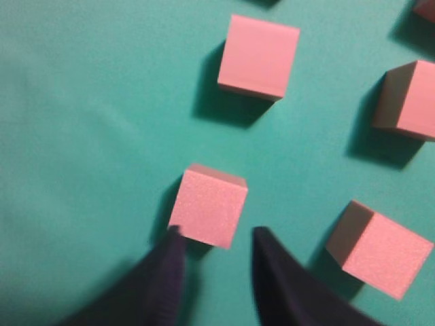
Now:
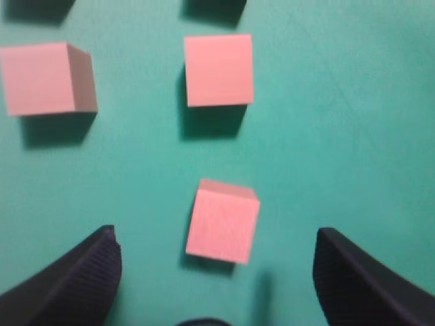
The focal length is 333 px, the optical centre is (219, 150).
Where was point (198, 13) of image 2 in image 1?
[410, 37]
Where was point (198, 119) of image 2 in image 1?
[371, 142]
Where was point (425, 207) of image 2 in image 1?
out of view
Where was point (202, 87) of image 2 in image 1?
[415, 113]
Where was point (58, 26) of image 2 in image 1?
[267, 8]
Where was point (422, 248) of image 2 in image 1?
out of view
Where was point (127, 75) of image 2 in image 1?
[316, 76]
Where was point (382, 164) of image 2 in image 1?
out of view
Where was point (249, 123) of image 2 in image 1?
[421, 161]
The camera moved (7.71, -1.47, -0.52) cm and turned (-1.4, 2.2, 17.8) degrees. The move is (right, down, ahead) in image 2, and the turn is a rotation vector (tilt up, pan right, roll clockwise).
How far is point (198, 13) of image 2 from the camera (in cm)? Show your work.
Match in image 1: (410, 37)
Lens distortion: small
Corrected for the turn = (410, 37) rotated by (1.4, -2.2, -17.8) degrees = (351, -21)
Parallax in x = 351 - 198 = 153 px
Pixels from centre = 351 - 219 = 132 px
Depth = (focal length * move right - pixels from centre * move ahead) / parallax = (333 * 7.71 - 132 * (-0.52)) / 153 = (2567.43 - (-68.64)) / 153 = 2636.07 / 153 = 17.2 cm
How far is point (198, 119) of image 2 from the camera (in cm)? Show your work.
Match in image 1: (371, 142)
Lens distortion: small
Corrected for the turn = (371, 142) rotated by (1.4, -2.2, -17.8) degrees = (346, 91)
Parallax in x = 346 - 198 = 148 px
Pixels from centre = 346 - 219 = 127 px
Depth = (focal length * move right - pixels from centre * move ahead) / parallax = (333 * 7.71 - 127 * (-0.52)) / 148 = (2567.43 - (-66.04)) / 148 = 2633.47 / 148 = 17.8 cm
